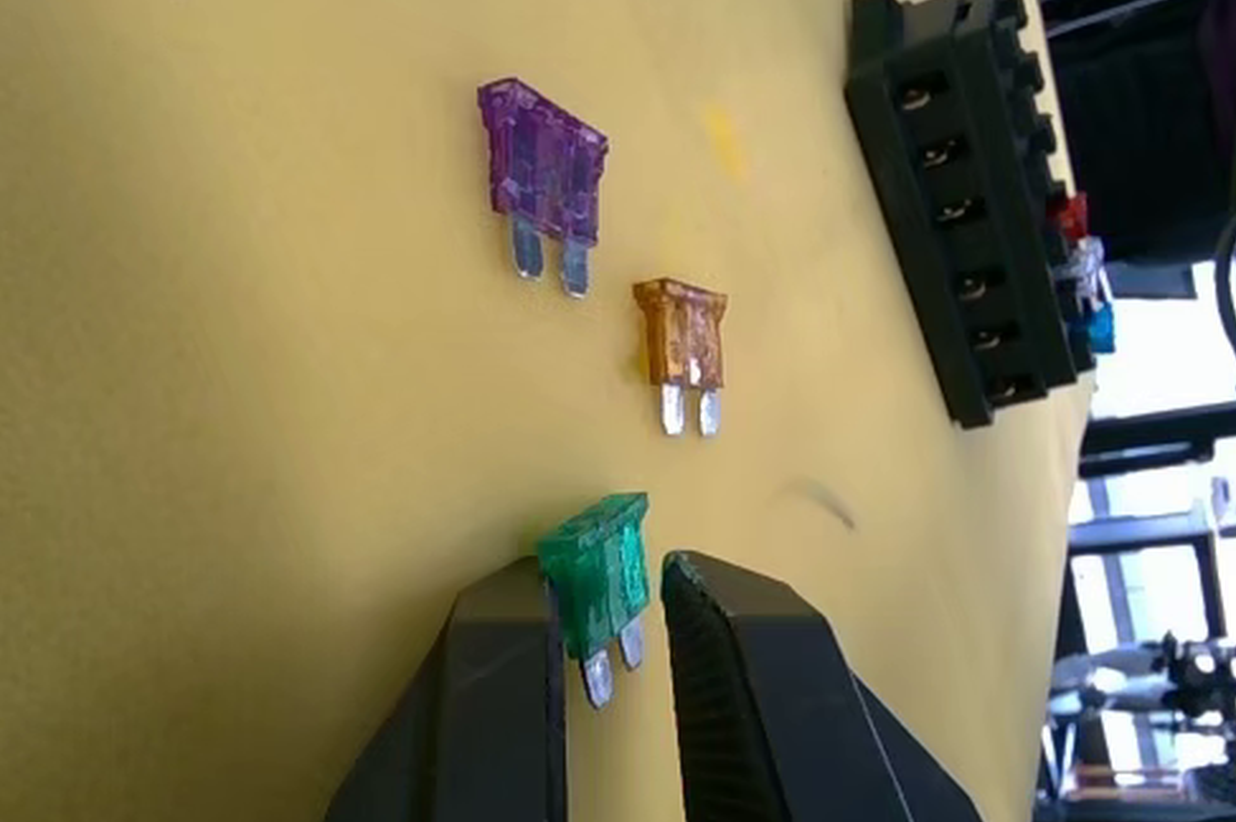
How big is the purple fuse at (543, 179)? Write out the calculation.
Real size ≈ 1.9 cm
Edge pixels: (543, 97), (543, 270)
Size in pixels = 270 - 97 = 173 px
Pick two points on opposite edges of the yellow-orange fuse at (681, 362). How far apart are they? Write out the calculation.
Real size ≈ 2.1 cm
Edge pixels: (681, 282), (681, 435)
Size in pixels = 435 - 282 = 153 px
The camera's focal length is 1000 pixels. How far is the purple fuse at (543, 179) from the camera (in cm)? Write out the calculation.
Distance from the camera = focal length · real size / size in pixels = 1000 · 1.9 / 173 = 11.0 cm
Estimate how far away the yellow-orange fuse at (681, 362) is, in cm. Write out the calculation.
Distance from the camera = focal length · real size / size in pixels = 1000 · 2.1 / 153 = 13.7 cm
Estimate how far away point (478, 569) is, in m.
0.100
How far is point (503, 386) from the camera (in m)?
0.107
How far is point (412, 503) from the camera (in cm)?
9.3
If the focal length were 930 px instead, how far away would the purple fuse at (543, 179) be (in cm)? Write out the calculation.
Distance from the camera = focal length · real size / size in pixels = 930 · 1.9 / 173 = 10.2 cm
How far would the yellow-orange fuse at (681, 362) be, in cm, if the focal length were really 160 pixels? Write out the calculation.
Distance from the camera = focal length · real size / size in pixels = 160 · 2.1 / 153 = 2.2 cm
